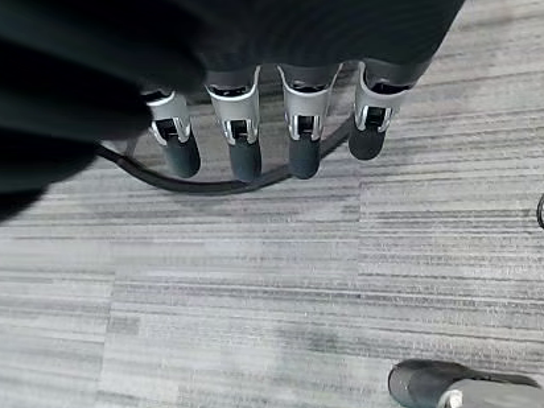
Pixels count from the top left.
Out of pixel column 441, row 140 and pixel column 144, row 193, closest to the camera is pixel column 441, row 140.
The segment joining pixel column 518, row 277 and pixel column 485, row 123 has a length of 8.5 in.
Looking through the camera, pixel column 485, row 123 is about 22.9 in away.
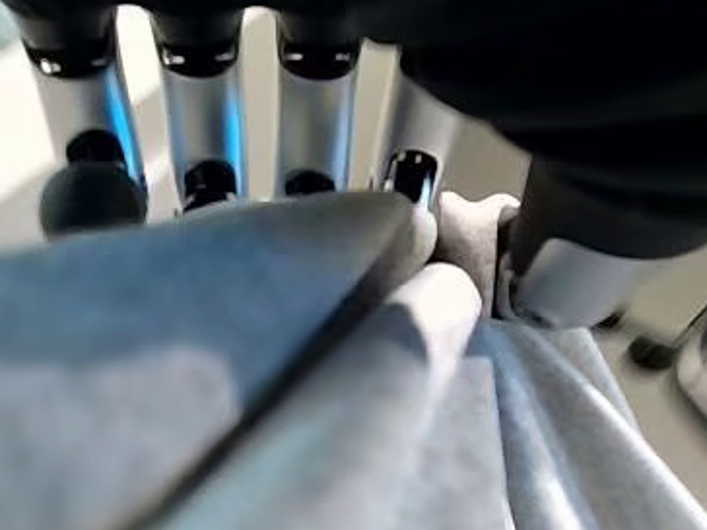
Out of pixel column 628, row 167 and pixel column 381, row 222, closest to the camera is pixel column 628, row 167.
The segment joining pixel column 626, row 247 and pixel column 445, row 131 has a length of 1.8 in.
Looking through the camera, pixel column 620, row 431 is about 4.1 in away.
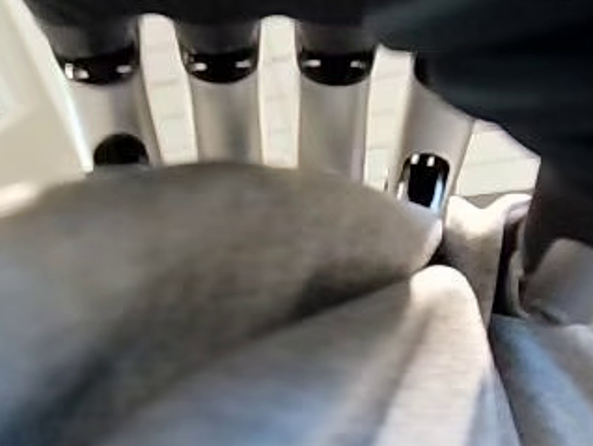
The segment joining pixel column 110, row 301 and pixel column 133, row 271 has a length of 0.2 in.
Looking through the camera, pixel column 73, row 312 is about 2.7 in away.
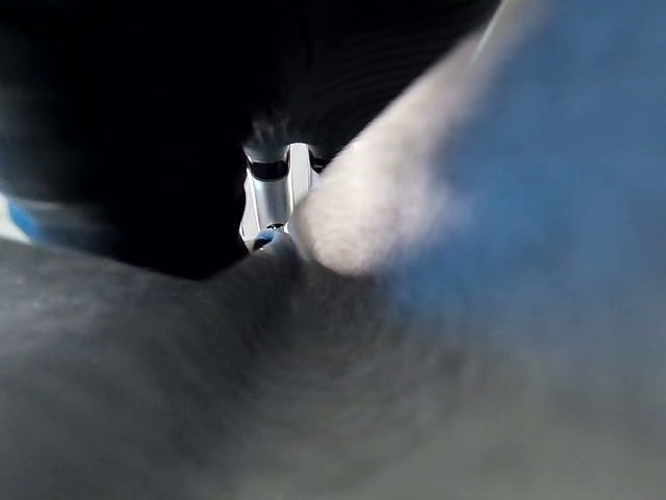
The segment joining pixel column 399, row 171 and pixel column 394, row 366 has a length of 1.4 in.
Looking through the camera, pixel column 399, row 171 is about 2.4 in away.
